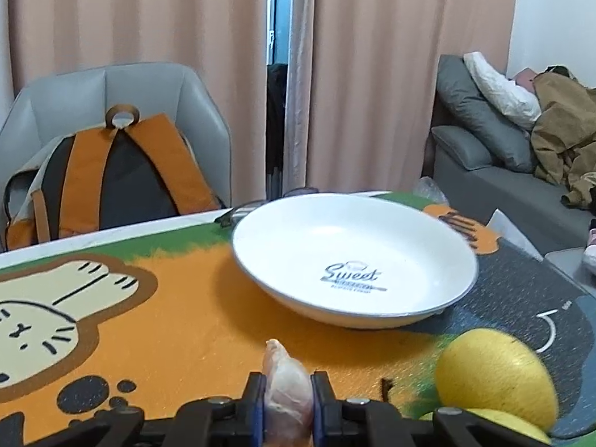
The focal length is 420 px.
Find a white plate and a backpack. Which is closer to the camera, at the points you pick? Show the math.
White plate: pixel (345, 260), depth ≈ 38.4 cm
Backpack: pixel (106, 175), depth ≈ 62.8 cm
Compare the depths: 38.4 < 62.8
Closer: white plate
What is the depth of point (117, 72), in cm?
73.1
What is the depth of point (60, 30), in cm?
103.4
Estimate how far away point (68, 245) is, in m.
0.404
